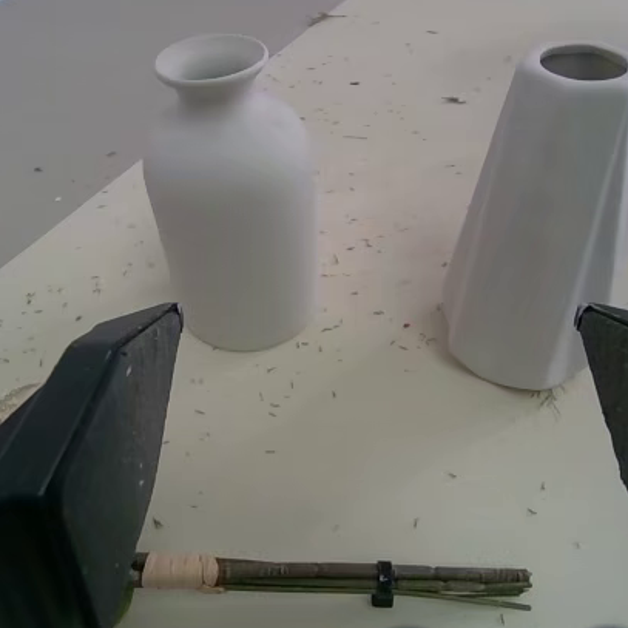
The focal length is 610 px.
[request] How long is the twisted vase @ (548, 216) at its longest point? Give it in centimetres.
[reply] The longest visible dimension of the twisted vase @ (548, 216) is 15cm.
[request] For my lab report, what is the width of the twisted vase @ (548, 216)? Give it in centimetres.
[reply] The estimated width of the twisted vase @ (548, 216) is 6cm.
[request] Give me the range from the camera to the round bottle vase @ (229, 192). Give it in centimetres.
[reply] Measured from the camera, the round bottle vase @ (229, 192) is 25cm away.
